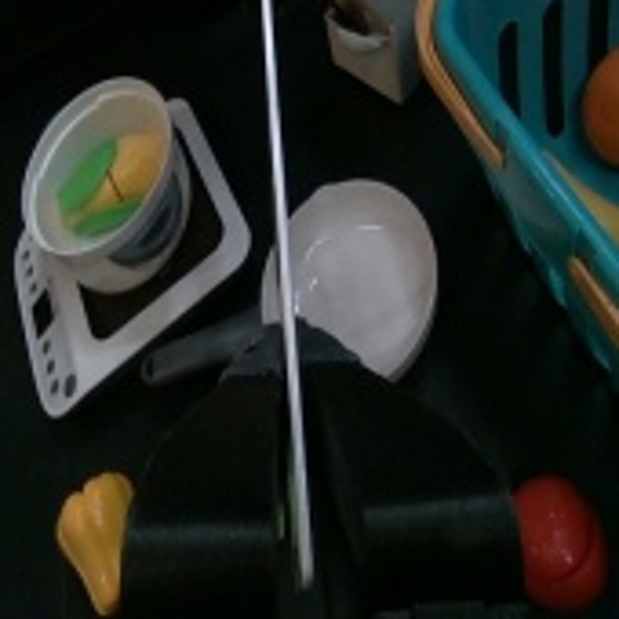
Quick one: depth of the white bowl at (x=351, y=271) (mm)?
I'd estimate 395 mm.

I need the actual distance from the point at (x=467, y=475) to the point at (x=515, y=158), not the on-screen one. Use mm.
206 mm or so.

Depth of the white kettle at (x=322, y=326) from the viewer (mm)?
I'd need a view that shows the white kettle, and this one doesn't.

